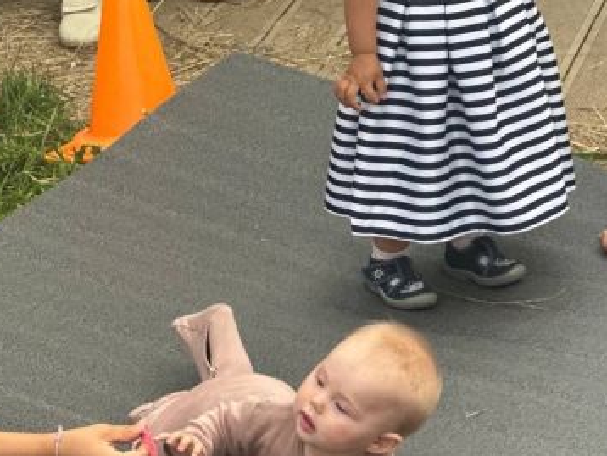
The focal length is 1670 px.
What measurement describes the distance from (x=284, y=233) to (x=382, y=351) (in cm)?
113

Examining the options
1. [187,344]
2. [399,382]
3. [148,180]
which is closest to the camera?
[399,382]

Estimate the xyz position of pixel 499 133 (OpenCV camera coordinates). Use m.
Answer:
(0.40, -0.19, 3.40)

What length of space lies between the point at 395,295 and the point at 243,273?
0.35 metres

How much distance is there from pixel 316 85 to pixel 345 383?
1862mm

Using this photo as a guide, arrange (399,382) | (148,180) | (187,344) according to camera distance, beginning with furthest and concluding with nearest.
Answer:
(148,180) > (187,344) > (399,382)

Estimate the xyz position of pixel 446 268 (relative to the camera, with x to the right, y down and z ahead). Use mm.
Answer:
(318, 90, 3720)

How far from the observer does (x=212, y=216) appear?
3.89 m

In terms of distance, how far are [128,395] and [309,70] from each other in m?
1.65

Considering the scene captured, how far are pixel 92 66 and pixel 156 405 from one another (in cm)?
193

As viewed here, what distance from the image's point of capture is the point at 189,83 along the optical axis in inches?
176

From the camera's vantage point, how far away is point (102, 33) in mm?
4351

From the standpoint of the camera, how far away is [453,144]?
11.3 ft

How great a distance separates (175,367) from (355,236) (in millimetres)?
618

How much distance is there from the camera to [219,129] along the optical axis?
4236mm

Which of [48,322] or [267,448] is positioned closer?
[267,448]

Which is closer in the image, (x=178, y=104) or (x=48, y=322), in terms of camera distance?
(x=48, y=322)

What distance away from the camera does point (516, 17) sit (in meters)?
3.42

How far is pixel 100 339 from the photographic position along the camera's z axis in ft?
11.3

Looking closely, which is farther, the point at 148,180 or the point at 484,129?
the point at 148,180

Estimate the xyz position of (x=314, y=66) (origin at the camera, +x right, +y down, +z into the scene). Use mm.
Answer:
(31, -452, 4693)

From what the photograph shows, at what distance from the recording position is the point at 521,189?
3.43 meters

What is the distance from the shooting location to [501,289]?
3.64m
